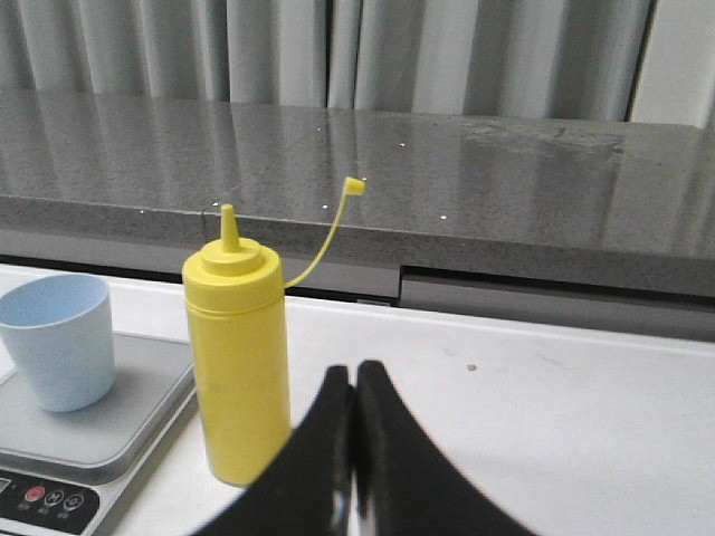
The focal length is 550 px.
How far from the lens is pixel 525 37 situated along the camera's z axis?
1.080 metres

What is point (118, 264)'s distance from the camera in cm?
68.0

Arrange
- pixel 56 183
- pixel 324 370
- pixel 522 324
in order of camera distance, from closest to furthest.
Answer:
1. pixel 324 370
2. pixel 522 324
3. pixel 56 183

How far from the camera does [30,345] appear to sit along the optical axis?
0.368m

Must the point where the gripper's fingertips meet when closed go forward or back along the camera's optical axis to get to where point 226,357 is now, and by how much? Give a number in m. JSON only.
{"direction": "forward", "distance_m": 0.228}

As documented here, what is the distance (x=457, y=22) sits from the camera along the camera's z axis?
1.062m

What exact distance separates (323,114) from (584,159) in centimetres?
50.9

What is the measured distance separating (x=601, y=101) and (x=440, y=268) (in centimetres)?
70.2

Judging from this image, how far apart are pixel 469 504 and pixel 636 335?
0.571 m

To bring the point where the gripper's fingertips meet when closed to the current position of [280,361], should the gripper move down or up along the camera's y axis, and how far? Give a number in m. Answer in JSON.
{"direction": "down", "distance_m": 0.038}

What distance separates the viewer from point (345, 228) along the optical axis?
0.577m

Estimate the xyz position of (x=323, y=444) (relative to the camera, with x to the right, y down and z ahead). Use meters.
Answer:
(-0.005, 0.028, 0.081)

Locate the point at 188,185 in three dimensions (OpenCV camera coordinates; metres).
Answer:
(-0.208, -0.087, 0.693)

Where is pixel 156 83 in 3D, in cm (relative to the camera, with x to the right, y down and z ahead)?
(-44.0, -38.4, 123.6)

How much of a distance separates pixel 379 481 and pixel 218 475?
360 millimetres

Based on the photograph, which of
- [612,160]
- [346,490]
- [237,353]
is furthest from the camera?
[612,160]

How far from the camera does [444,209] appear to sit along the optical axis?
0.622 m

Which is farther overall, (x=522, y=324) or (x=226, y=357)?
(x=522, y=324)

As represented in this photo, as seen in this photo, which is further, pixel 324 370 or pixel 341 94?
pixel 341 94

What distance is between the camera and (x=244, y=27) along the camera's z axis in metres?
1.145

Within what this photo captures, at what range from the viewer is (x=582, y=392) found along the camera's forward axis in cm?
48.6

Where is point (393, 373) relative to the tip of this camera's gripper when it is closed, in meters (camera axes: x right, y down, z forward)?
(0.034, 0.078, 0.393)

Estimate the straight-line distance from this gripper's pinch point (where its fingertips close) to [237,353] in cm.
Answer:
24.1

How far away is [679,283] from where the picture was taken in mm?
523

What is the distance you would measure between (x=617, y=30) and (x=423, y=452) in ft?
3.796

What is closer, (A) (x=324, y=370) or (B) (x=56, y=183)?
(A) (x=324, y=370)

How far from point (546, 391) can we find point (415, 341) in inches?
5.20
